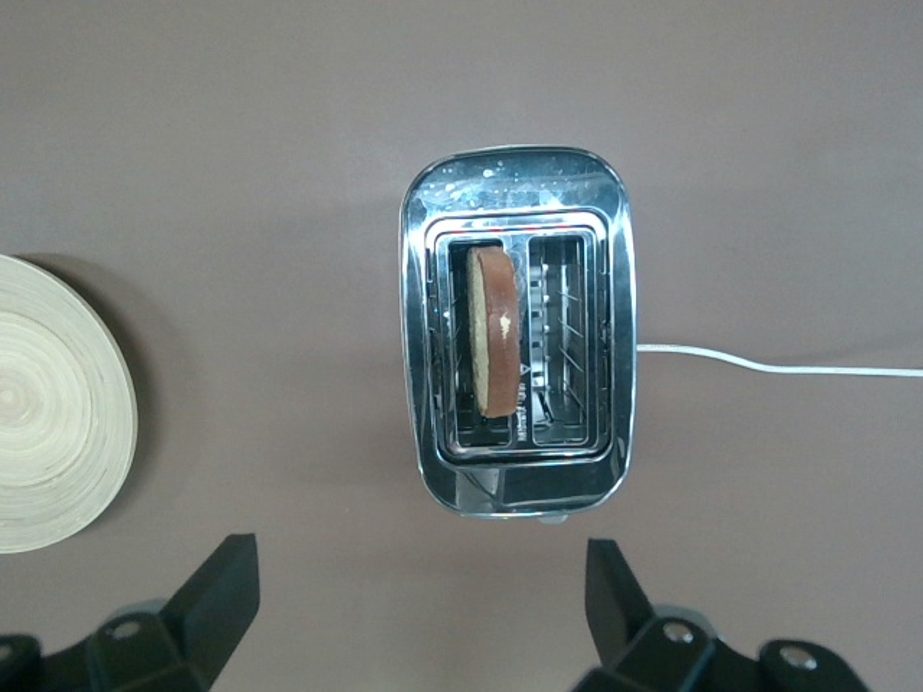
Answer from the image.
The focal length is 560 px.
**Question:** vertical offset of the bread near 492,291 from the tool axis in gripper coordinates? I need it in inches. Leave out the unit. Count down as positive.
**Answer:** -2.9

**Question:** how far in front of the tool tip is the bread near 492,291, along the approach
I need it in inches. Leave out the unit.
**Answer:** 6.3

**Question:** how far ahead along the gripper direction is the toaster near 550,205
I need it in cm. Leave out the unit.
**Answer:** 20.6

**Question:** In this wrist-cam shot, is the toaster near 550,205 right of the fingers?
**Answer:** yes

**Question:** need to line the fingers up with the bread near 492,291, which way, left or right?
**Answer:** right

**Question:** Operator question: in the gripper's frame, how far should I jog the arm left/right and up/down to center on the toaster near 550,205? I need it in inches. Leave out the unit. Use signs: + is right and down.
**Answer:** 2.6, -5.0

